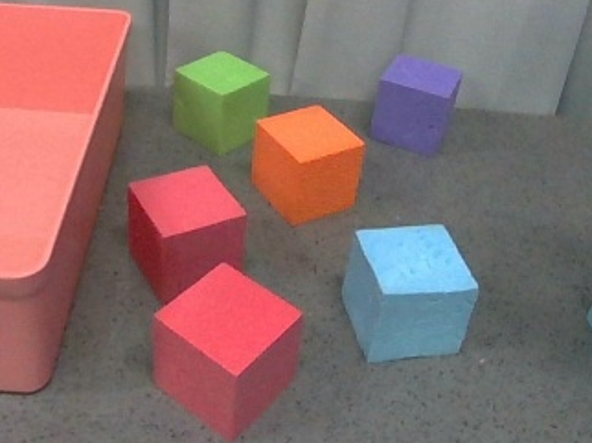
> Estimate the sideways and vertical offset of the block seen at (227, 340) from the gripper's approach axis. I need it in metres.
Left by 0.006 m, down by 0.207 m.
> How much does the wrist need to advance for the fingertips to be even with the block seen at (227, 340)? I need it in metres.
0.208 m.
